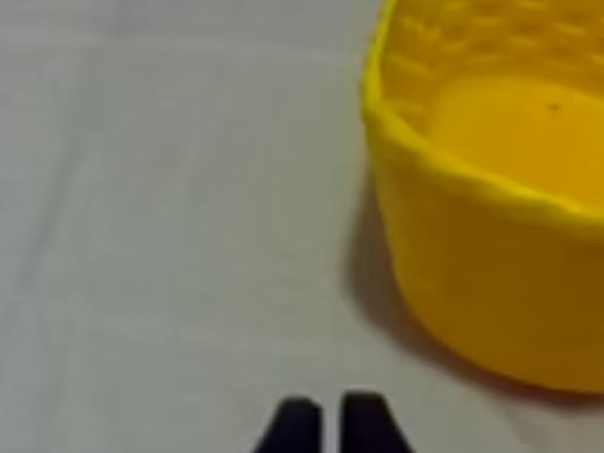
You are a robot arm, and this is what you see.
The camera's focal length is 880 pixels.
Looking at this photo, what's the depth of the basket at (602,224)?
~24.0cm
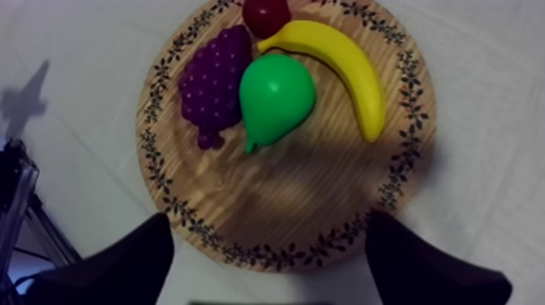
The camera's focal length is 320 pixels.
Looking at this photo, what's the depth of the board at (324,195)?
~27.2cm
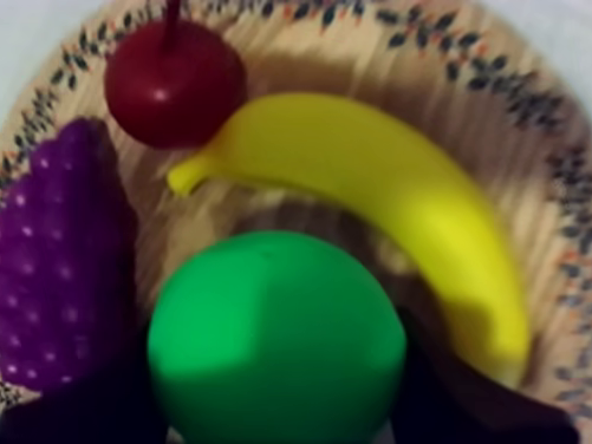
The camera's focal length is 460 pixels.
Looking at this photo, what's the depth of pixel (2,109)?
~20.9cm
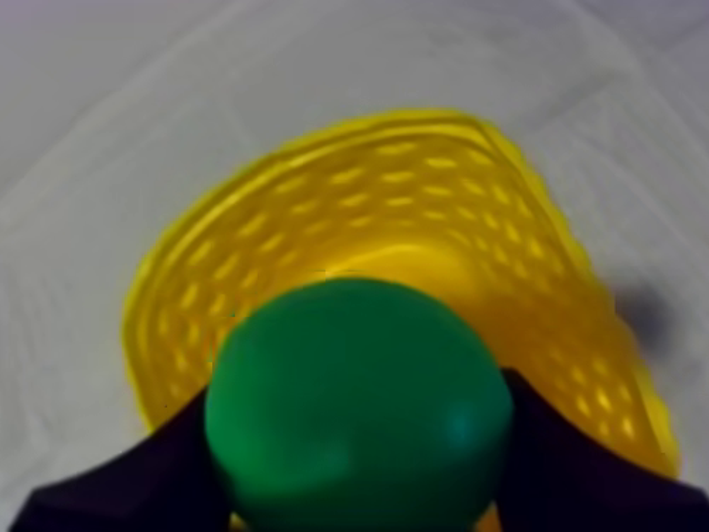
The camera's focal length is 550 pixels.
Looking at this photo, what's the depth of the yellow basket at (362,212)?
~29.0cm
